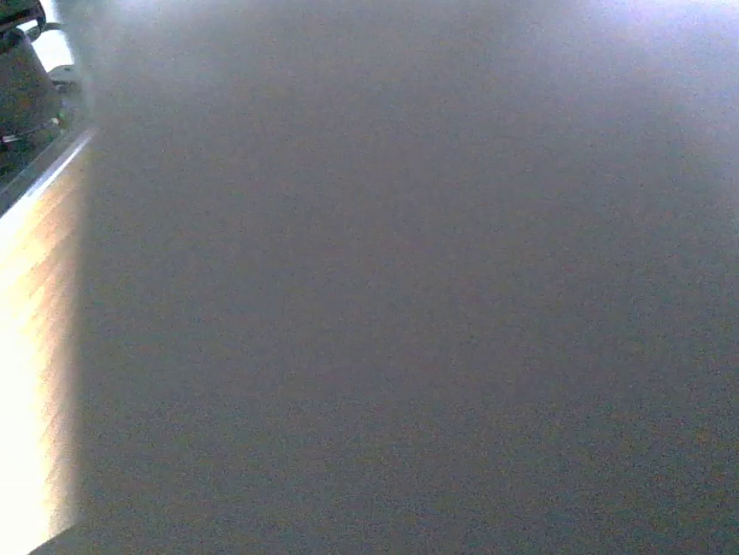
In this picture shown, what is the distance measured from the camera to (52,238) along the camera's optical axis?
0.273m

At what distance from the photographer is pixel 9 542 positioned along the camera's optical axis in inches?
6.58

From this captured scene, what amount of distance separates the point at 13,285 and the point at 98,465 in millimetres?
127

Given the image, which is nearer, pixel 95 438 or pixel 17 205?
pixel 95 438

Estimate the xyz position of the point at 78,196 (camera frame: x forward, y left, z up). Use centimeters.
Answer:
(30.0, 18.8, 5.2)

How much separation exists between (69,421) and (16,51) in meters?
0.256

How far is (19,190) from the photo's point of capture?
30.3 centimetres

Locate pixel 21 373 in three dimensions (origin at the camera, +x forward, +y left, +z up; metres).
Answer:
(0.214, 0.161, -0.045)

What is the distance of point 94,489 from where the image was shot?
178mm

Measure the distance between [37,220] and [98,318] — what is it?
100mm

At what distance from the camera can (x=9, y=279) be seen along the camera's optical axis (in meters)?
0.253

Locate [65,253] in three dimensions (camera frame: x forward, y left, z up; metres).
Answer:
(0.265, 0.174, 0.014)

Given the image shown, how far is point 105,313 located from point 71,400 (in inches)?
1.87

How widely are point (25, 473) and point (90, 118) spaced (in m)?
0.278

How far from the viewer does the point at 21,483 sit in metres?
0.181

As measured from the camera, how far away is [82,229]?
279mm

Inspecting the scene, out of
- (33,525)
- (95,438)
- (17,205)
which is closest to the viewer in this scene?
(33,525)

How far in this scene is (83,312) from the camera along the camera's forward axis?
0.776 ft

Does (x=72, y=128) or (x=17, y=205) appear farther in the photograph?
(x=72, y=128)

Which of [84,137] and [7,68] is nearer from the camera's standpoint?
[7,68]

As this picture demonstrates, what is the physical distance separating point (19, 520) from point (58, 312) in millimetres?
102

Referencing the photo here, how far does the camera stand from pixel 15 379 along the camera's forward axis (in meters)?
0.211

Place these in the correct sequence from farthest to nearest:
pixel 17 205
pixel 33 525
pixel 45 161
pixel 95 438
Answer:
pixel 45 161 → pixel 17 205 → pixel 95 438 → pixel 33 525
